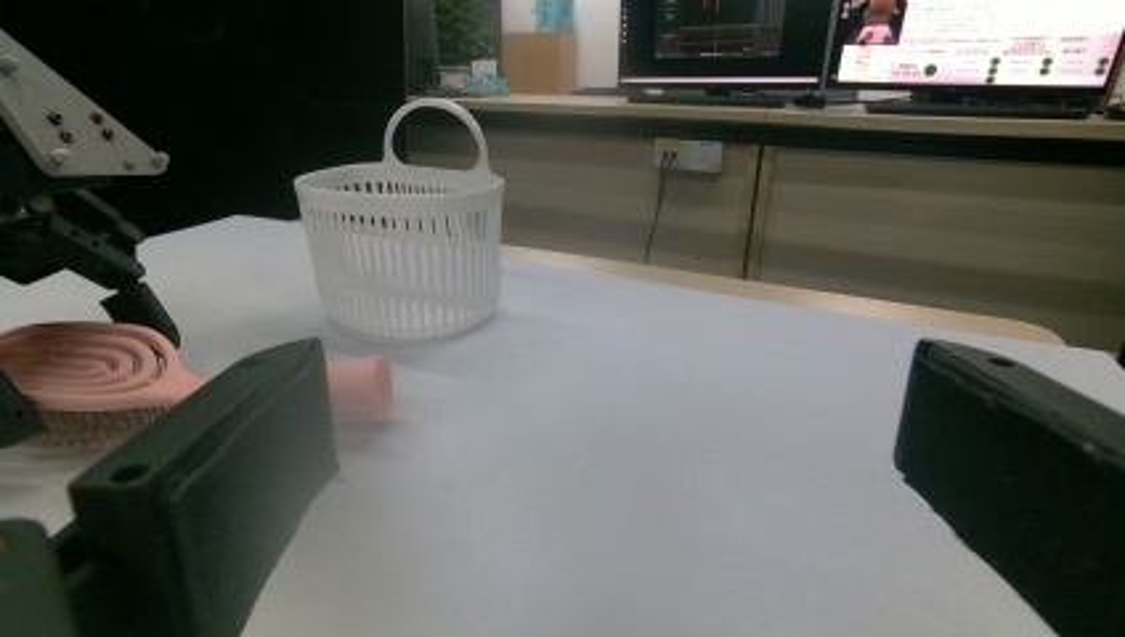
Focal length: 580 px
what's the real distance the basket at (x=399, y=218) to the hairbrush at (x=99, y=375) 16.0 cm
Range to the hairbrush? 26.2 cm
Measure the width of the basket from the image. 12.6 cm
